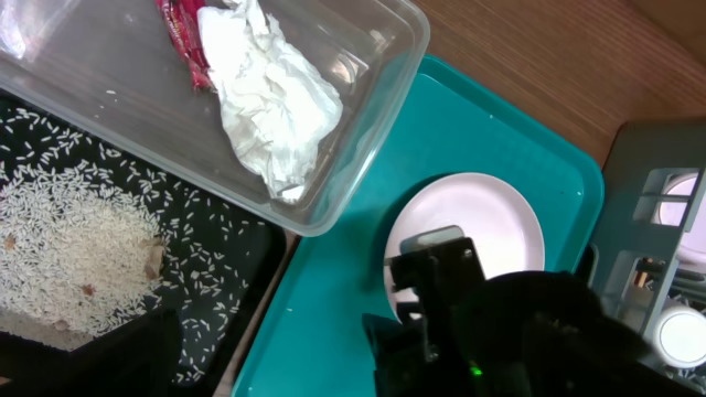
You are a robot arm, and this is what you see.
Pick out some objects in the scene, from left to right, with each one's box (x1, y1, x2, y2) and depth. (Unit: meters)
- clear plastic container: [0, 0, 430, 236], 0.298 m
- black tray: [0, 93, 286, 396], 0.329 m
- white rice: [0, 165, 161, 336], 0.299 m
- red wrapper: [156, 0, 213, 89], 0.271 m
- crumpled white tissue: [197, 0, 342, 203], 0.297 m
- teal tray: [233, 56, 603, 397], 0.353 m
- pink plate: [384, 173, 545, 313], 0.398 m
- gray plastic basket: [589, 118, 706, 340], 0.402 m

